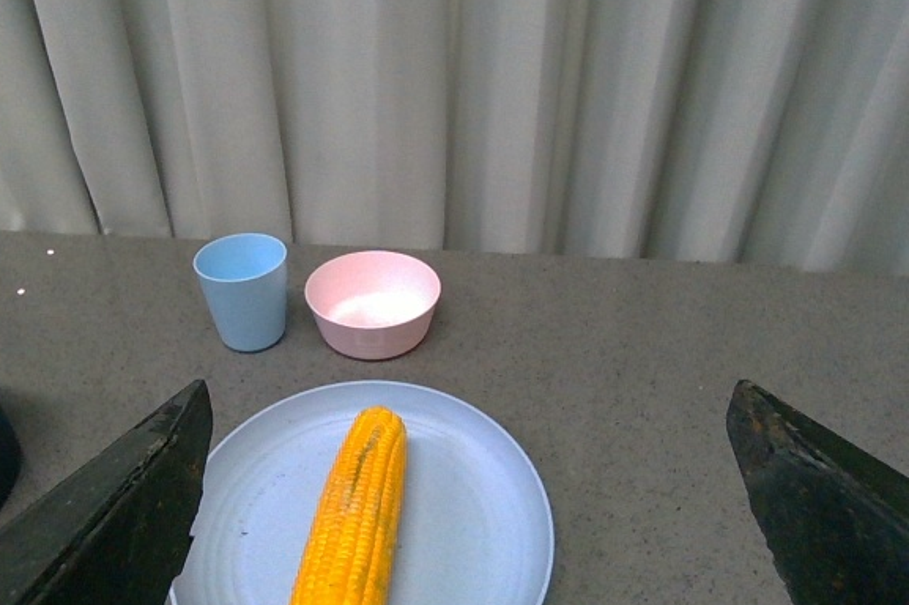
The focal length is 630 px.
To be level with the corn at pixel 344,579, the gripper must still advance 11 cm.
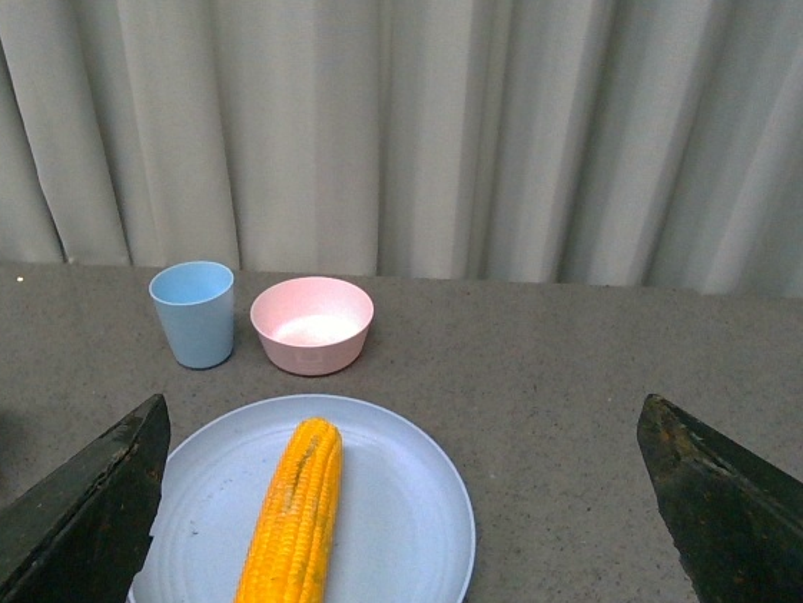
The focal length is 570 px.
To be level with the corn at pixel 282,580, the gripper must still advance 11 cm.
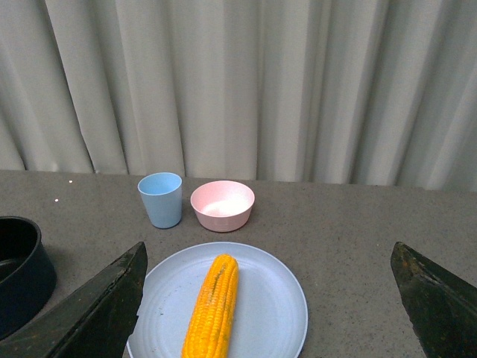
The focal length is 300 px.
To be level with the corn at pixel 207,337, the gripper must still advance 11 cm.
